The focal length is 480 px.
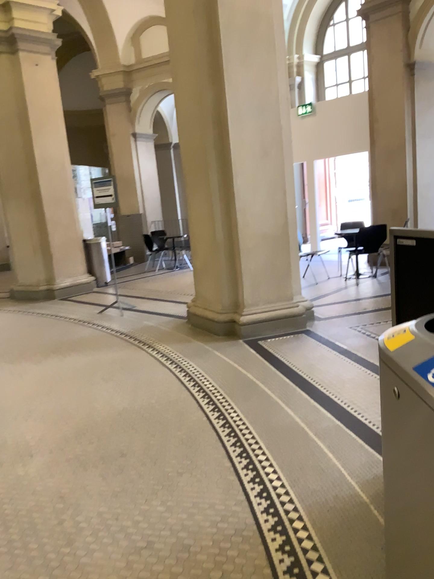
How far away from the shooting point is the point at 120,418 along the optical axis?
3.25 m

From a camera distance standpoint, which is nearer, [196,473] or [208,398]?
[196,473]

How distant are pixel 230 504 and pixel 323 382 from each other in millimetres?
1524

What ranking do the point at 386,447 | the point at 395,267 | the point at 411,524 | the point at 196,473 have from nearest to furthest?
the point at 411,524 → the point at 386,447 → the point at 395,267 → the point at 196,473

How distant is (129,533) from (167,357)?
2410mm

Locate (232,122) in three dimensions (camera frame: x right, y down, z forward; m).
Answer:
(0.14, -1.58, 4.59)

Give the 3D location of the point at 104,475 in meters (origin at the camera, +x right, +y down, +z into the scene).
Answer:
(-0.61, 1.00, 2.57)

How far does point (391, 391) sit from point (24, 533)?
1.86 metres

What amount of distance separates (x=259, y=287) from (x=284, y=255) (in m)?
0.41

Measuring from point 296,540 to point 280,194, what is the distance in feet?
11.1

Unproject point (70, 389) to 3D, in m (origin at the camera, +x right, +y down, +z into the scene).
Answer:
(-1.19, 0.81, 3.88)

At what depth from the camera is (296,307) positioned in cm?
493

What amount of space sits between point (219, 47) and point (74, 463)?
12.1 ft

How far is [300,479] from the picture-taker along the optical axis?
2.37 m

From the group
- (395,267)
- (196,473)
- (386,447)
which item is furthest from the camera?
(196,473)

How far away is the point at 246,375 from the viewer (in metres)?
3.82

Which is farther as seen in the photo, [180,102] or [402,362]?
[180,102]

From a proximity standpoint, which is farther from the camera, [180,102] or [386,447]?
[180,102]

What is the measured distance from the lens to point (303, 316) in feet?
16.2

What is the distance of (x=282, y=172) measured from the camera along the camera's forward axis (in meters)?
4.71

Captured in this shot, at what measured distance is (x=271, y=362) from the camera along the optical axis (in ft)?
13.5

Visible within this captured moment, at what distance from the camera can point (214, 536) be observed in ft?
6.64

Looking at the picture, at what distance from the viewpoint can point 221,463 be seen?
8.46 feet
